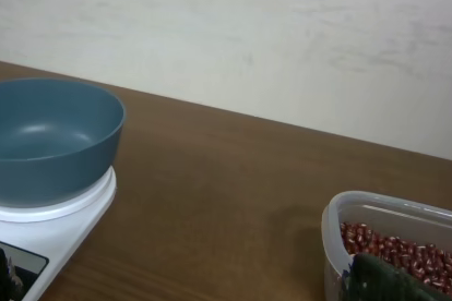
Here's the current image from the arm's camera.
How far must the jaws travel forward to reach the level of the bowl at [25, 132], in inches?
11.3 in
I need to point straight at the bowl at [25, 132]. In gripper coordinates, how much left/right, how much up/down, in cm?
17.6 cm left, 8.7 cm down
